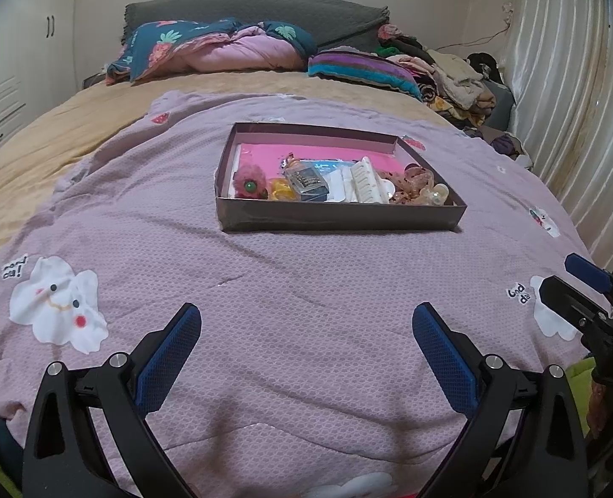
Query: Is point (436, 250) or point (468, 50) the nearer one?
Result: point (436, 250)
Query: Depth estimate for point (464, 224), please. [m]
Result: 0.32
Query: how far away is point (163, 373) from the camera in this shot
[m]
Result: 0.07
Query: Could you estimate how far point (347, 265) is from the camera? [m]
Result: 0.24
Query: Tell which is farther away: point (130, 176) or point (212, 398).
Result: point (130, 176)
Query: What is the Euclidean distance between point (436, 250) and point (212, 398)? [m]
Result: 0.27
